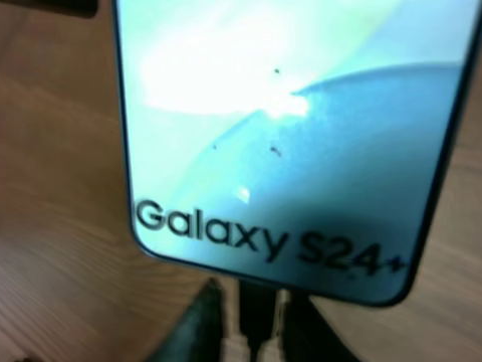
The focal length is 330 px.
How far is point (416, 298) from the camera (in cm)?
35.5
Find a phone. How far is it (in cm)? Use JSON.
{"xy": [293, 97], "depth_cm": 6.1}
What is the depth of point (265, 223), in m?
0.070
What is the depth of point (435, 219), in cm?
37.0
